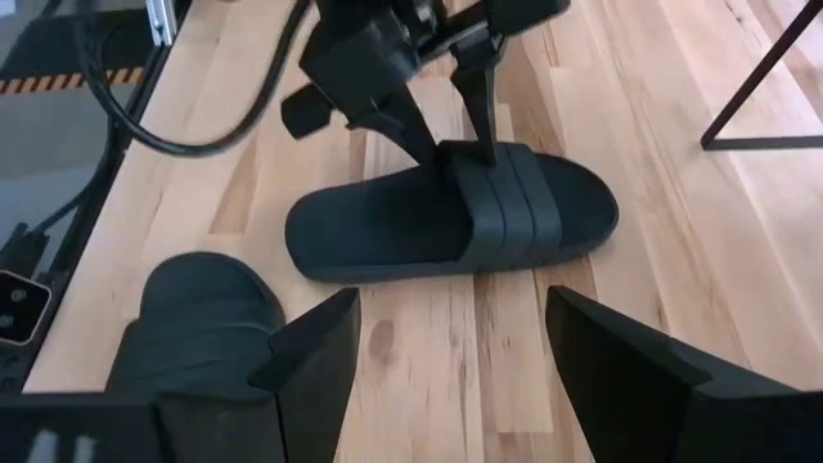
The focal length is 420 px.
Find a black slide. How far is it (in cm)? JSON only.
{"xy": [476, 225], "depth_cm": 26.1}
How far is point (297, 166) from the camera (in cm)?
37.1
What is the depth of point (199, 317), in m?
0.253
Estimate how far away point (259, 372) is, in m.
0.063
